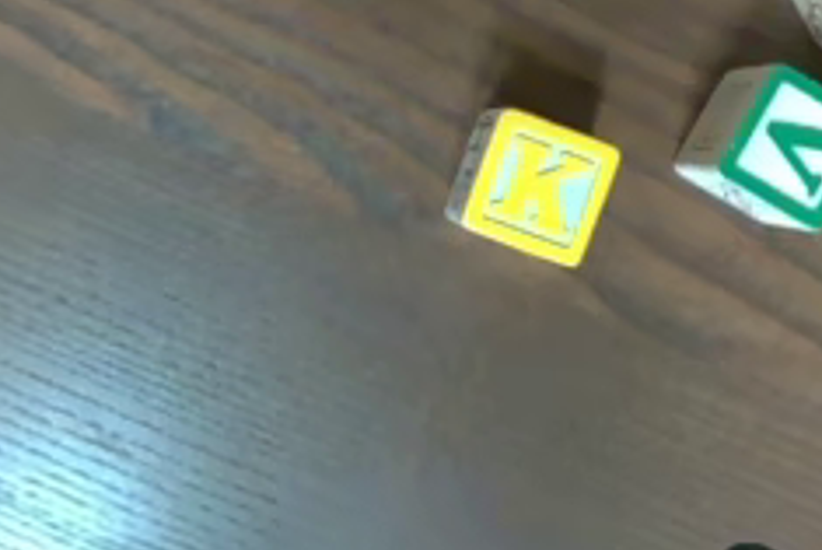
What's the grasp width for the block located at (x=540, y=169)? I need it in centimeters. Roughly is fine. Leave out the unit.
3

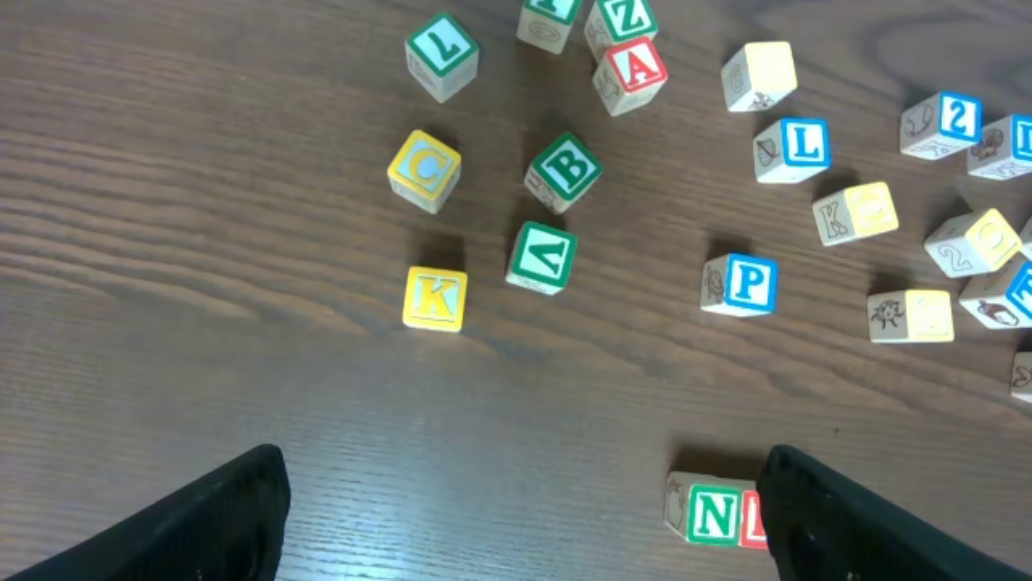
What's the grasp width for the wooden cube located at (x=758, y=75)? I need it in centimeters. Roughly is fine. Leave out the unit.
4

